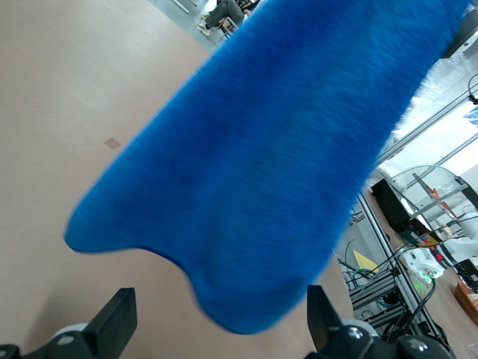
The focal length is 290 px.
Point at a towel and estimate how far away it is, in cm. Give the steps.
Position in the image: (237, 185)
Edges: (190, 79), (365, 178)
Span in the image = sqrt((365 - 190)^2 + (178 - 79)^2) = 201 px
Real span: about 11.2 cm
Depth = focal length * real span / span in the image = 290 * 11.2 / 201 = 16.2 cm
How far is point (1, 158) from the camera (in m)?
0.411
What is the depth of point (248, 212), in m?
0.167
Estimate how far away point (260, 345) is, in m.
0.512
